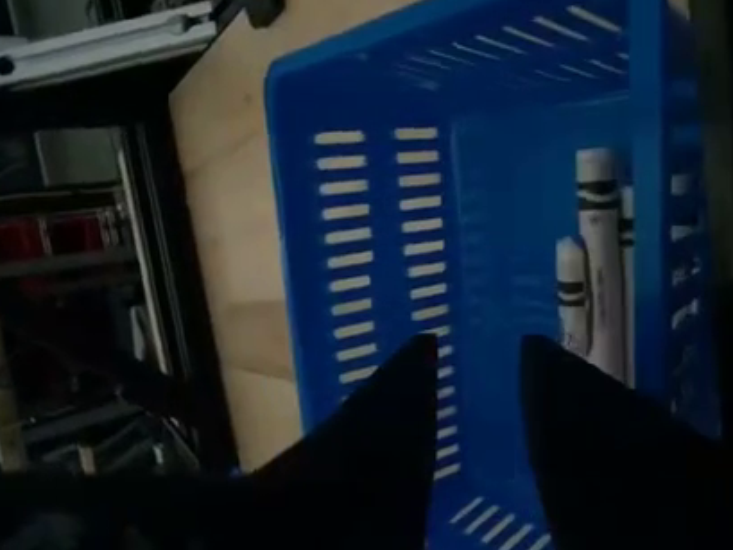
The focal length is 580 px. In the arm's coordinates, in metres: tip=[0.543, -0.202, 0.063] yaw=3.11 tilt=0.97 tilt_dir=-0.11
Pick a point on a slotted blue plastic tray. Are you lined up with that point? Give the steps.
Slotted blue plastic tray: pixel (465, 203)
Where the gripper would land if it went straight down: (635, 313)
Gap right in the picture ≈ -0.068 m
Gap up in the picture ≈ 0.015 m
Picture right, in the arm's axes = (cos(yaw), sin(yaw)) = (cos(3.11), sin(3.11)) = (-1.000, 0.032)
Picture up, in the arm's axes = (-sin(yaw), cos(yaw)) = (-0.032, -1.000)
Move = gap right × picture right + gap up × picture up = -0.068 × (-1.000, 0.032) + 0.015 × (-0.032, -1.000) = (0.068, -0.017) m
Target = tip + move = (0.543, -0.202) + (0.068, -0.017) = (0.611, -0.219) m
Distance to move = √(0.068² + (-0.017)²) = 0.070 m
Lined up (within 0.02 m)? 0.070 ≥ 0.02, so no
